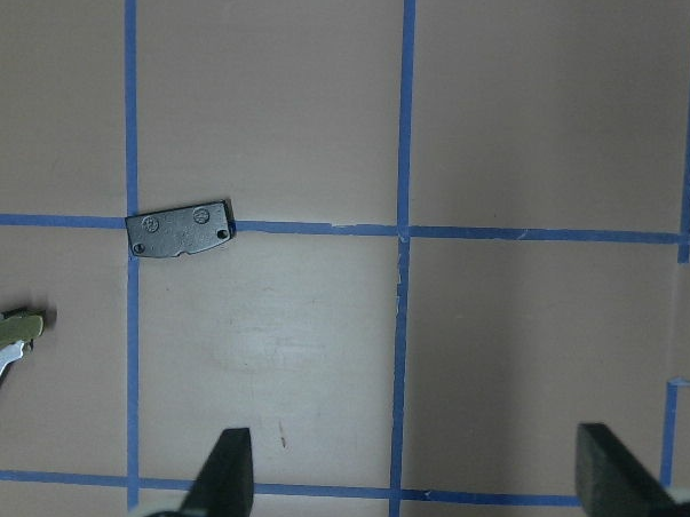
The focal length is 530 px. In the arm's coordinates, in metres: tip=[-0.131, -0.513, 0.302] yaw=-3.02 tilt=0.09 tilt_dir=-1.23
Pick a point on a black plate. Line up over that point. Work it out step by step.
Black plate: at (181, 233)
Going straight down, the gripper lands at: (393, 302)
Offset right in the picture ~ -0.183 m
Offset up in the picture ~ 0.065 m
Picture right, in the arm's axes = (cos(yaw), sin(yaw)) = (cos(-3.02), sin(-3.02)) = (-0.993, -0.121)
Picture up, in the arm's axes = (-sin(yaw), cos(yaw)) = (0.121, -0.993)
Move = offset right * picture right + offset up * picture up = -0.183 * (-0.993, -0.121) + 0.065 * (0.121, -0.993) = (0.190, -0.042) m
Goal = tip + move = (-0.131, -0.513) + (0.190, -0.042) = (0.059, -0.555) m
Length of the move = sqrt(0.190**2 + (-0.042)**2) = 0.195 m
Already lined up (within 0.02 m)? 0.195 >= 0.02, so no
